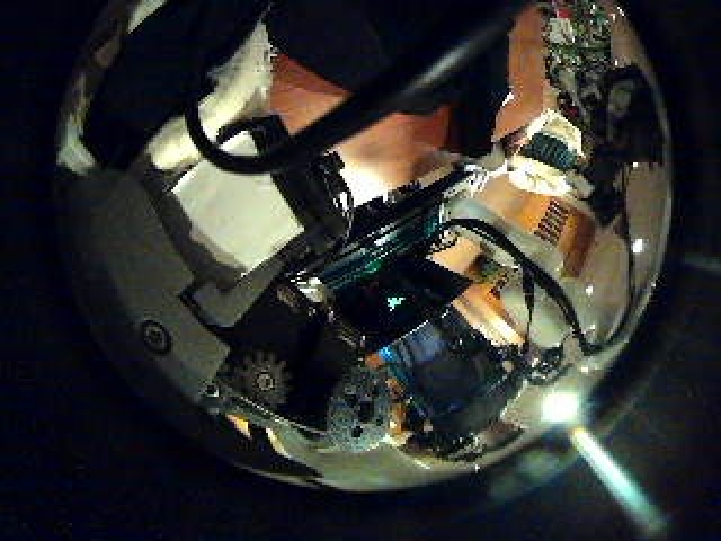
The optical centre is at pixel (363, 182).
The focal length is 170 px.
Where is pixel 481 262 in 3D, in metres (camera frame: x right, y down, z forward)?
(3.119, 2.117, 3.669)

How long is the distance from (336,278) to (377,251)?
0.356 feet

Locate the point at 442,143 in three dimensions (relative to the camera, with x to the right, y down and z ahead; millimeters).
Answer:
(117, -58, 234)

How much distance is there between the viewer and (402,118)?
0.187 meters

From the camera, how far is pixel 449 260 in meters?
2.701

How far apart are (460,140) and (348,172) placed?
0.640 ft

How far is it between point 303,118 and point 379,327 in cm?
45.1

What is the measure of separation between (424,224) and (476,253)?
4.353 metres

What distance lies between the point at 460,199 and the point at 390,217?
198 mm

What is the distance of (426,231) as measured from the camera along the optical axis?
42.1 cm

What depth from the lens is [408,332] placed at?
27.8 cm

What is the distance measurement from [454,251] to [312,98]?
3.201 m

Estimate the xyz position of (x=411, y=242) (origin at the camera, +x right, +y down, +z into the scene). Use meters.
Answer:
(0.122, 0.151, 0.409)

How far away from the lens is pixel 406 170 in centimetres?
22.4

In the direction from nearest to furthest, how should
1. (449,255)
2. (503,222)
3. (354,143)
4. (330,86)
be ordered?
(330,86), (354,143), (503,222), (449,255)

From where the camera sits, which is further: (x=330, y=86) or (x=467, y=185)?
(x=467, y=185)

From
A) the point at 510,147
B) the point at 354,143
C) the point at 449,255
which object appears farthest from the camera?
the point at 449,255

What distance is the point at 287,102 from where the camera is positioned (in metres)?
0.125

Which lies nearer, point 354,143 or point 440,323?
point 354,143

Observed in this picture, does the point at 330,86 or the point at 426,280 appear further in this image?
the point at 426,280

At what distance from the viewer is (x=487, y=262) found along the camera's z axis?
3447 millimetres

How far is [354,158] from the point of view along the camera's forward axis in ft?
0.601

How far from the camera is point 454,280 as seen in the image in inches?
14.62
